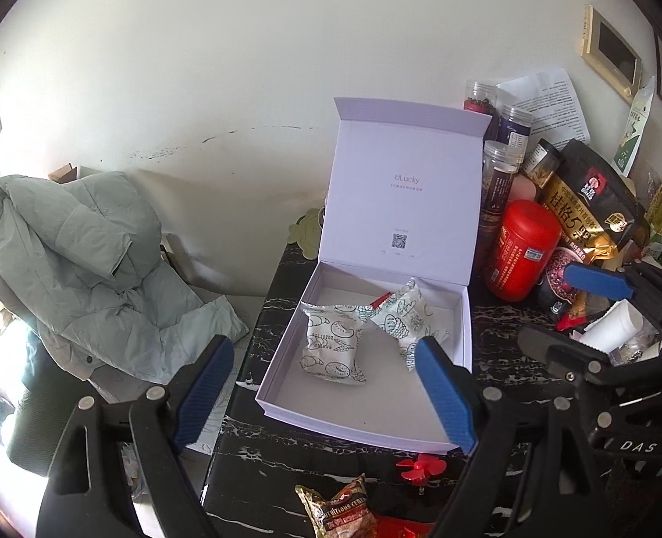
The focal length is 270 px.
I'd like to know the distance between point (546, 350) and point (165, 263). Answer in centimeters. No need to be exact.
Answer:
91 cm
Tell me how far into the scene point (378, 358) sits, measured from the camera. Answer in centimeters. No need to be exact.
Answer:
34 cm
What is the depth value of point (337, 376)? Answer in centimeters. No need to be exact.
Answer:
30 cm
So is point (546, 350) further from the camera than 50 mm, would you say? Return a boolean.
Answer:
true
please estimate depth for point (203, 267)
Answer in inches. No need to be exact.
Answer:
32 in
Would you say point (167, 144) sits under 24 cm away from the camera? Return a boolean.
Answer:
false
